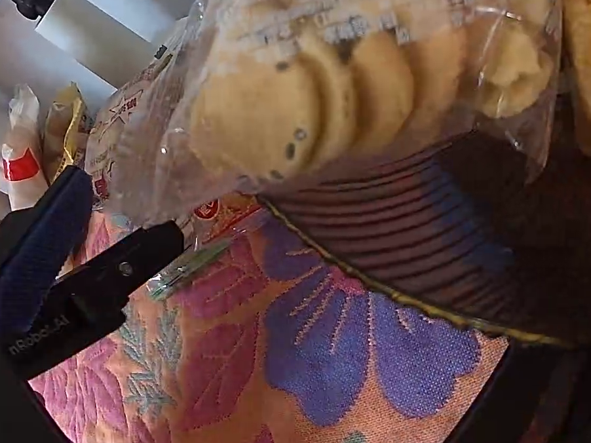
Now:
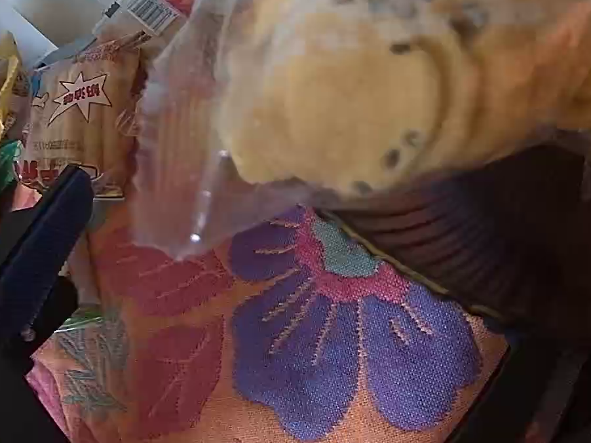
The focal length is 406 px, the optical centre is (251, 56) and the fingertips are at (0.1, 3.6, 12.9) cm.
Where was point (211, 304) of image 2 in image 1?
[249, 303]
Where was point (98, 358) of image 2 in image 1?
[156, 359]
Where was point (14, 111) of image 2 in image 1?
[82, 148]
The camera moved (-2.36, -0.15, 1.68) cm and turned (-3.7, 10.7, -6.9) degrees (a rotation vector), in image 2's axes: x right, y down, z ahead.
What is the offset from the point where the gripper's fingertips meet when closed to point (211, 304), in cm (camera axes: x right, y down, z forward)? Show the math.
In image 1: (249, 303)
Lens distortion: large, but it has little effect on this depth
With the camera's turn undone = (249, 303) rotated by (3.7, -10.7, 6.9) degrees = (146, 267)
Shift in x = 146 - 211 = -65 px
Pixels from centre = 146 - 251 = -105 px
Depth = (focal length * move right - pixels from centre * move ahead) / shift = (406 * (-2.36) - (-105) * 1.68) / (-65) = (-958.16 - (-176.4)) / (-65) = -781.76 / (-65) = 12.0 cm
Right of the camera ~ -1.4 cm
Down from the camera ~ 8.5 cm
Offset = (right, down, depth) - fingertips = (-1.4, 8.5, 12.0) - (0.1, 3.6, 12.9) = (-1.5, 4.9, -0.9) cm
Is that point where the fingertips would close? no
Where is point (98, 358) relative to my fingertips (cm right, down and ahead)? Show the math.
In image 1: (156, 359)
Lens distortion: too large to triangulate
Estimated depth ~ 12.4 cm
Right of the camera ~ -6.3 cm
Down from the camera ~ 12.5 cm
Offset = (right, down, depth) - fingertips = (-6.3, 12.5, 12.4) - (0.1, 3.6, 12.9) = (-6.4, 8.9, -0.5) cm
Is that point where the fingertips would close? no
